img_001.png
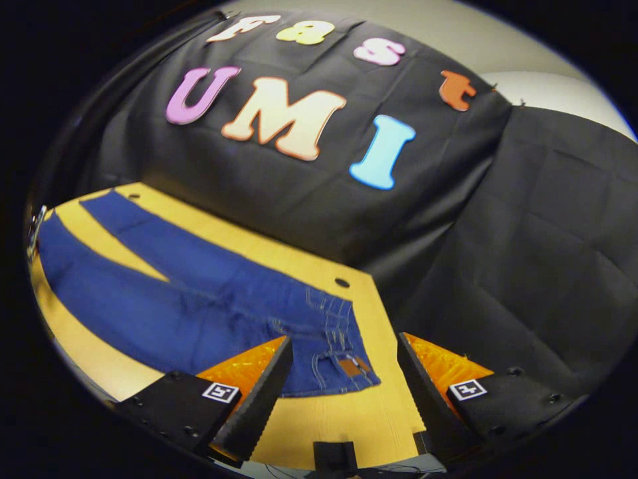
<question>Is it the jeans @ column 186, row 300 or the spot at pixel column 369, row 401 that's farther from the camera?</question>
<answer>The jeans @ column 186, row 300</answer>
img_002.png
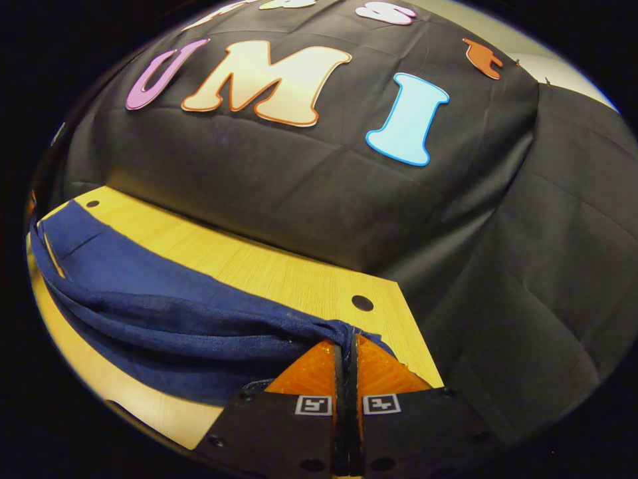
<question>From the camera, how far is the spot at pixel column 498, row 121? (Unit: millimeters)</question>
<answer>About 308 millimetres</answer>
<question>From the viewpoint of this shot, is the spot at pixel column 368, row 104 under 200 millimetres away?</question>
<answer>No</answer>
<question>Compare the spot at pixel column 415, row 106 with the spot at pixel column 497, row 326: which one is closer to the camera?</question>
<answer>The spot at pixel column 415, row 106</answer>
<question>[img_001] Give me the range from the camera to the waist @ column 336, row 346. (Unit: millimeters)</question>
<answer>About 366 millimetres</answer>
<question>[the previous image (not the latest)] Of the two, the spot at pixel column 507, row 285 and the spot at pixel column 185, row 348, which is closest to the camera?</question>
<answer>The spot at pixel column 185, row 348</answer>
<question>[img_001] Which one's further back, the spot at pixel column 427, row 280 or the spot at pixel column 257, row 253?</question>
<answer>The spot at pixel column 427, row 280</answer>
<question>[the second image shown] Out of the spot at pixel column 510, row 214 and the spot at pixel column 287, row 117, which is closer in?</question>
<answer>The spot at pixel column 287, row 117</answer>
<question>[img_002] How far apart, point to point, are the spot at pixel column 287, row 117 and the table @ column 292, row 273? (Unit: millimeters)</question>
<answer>About 367 millimetres</answer>
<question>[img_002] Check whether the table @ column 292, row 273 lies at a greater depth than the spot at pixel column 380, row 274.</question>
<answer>No</answer>
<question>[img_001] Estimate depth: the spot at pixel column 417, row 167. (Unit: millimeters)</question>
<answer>About 601 millimetres</answer>
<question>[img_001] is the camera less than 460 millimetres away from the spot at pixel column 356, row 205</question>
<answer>No</answer>
